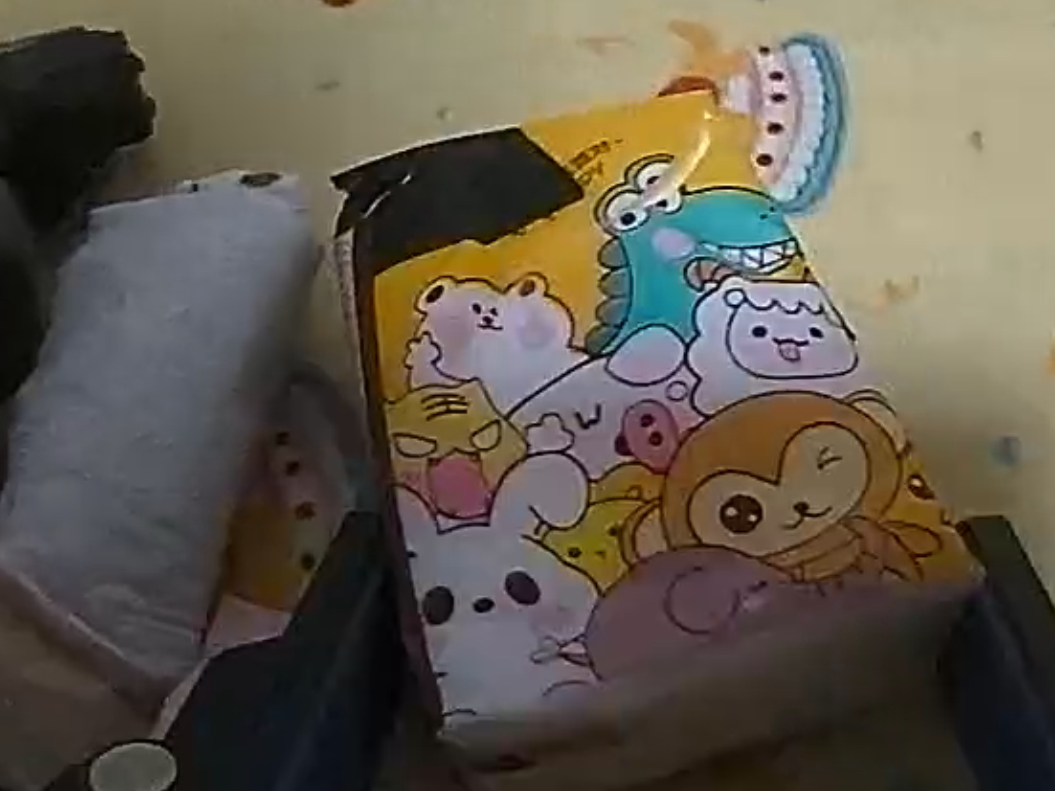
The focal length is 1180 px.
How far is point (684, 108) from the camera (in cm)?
13.9
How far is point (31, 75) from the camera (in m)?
0.152
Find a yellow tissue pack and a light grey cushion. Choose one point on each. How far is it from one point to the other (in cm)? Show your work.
Yellow tissue pack: pixel (665, 405), depth ~ 11.1 cm
Light grey cushion: pixel (148, 405), depth ~ 12.7 cm
Offset in the image plane ~ 6.0 cm
Depth offset = 12.7 - 11.1 = 1.6 cm
Straight-line distance = sqrt(offset in the image plane**2 + depth offset**2) = sqrt(6.0**2 + 1.6**2) = 6.2 cm
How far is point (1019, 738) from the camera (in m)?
0.087
